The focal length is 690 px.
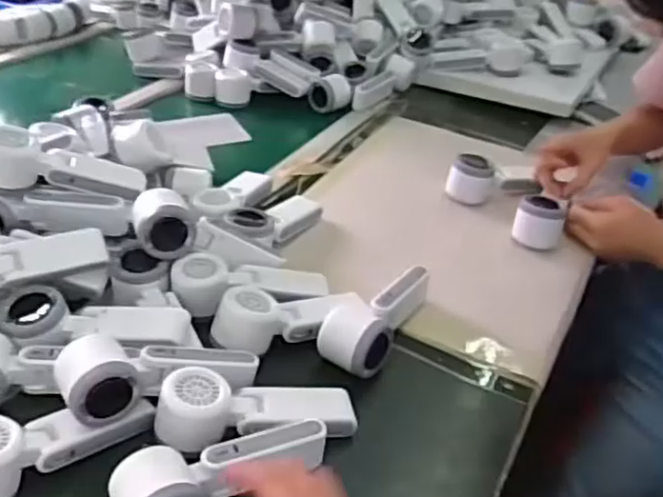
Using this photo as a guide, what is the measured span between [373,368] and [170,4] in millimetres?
1066

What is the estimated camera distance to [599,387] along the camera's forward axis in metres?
0.986

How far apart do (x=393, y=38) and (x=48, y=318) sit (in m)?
0.865

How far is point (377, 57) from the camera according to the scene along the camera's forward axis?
1.238 meters

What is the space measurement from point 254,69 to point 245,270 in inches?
22.87

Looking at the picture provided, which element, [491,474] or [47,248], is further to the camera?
[47,248]

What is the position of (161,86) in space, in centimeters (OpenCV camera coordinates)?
(-29.6, -28.2, 119.3)

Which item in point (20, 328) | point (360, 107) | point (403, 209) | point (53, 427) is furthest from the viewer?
point (360, 107)

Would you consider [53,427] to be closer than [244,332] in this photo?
Yes

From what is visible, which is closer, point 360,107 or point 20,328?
point 20,328

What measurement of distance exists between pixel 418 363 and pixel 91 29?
1.161 m

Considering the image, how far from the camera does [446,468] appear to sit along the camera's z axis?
0.574 meters

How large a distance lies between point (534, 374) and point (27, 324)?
1.601 feet

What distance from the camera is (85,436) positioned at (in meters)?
0.543

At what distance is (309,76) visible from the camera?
117.8 centimetres

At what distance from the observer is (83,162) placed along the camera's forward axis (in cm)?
72.9

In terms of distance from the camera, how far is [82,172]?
71.9 cm

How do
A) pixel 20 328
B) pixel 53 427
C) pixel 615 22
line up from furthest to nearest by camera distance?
1. pixel 615 22
2. pixel 20 328
3. pixel 53 427

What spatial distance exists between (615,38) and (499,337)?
0.924 meters

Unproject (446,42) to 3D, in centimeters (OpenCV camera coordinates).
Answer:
(21.9, -39.5, 132.7)

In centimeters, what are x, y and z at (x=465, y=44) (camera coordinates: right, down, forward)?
(25.4, -38.9, 131.9)

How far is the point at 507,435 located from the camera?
610mm

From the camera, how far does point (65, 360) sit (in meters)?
0.552
